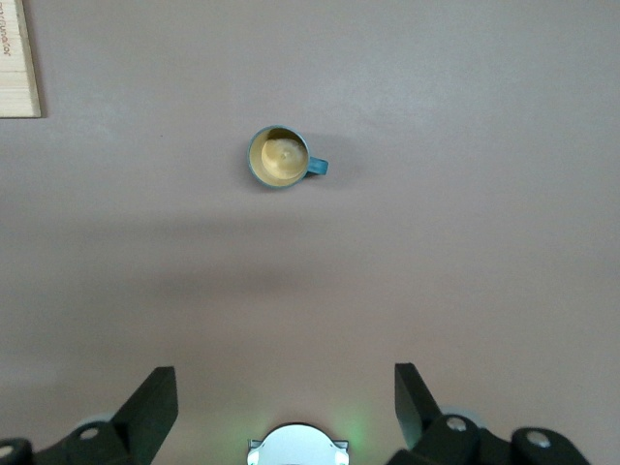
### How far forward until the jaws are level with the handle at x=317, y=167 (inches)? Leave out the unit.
15.2

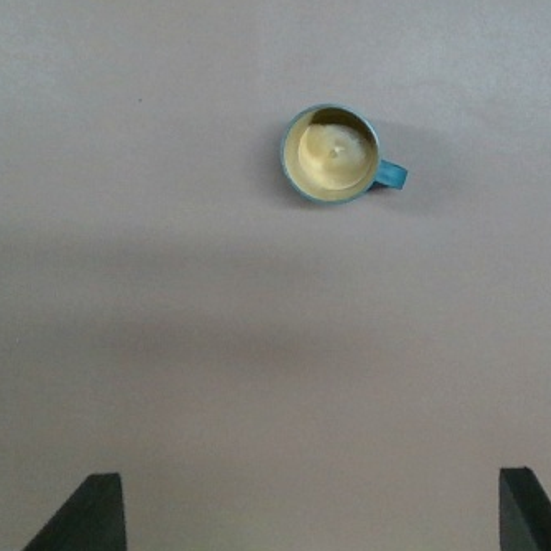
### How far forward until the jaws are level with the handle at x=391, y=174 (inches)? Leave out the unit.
17.0

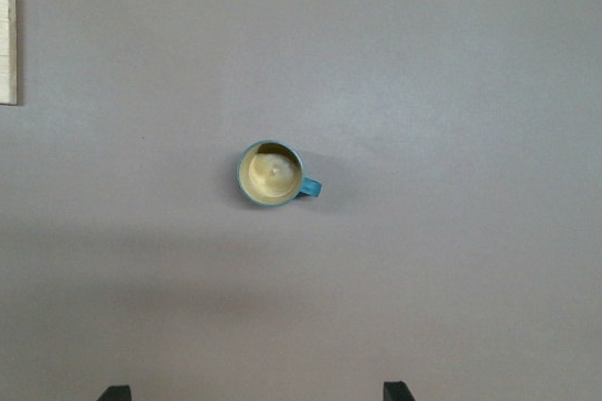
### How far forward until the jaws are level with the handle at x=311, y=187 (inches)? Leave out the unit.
16.9

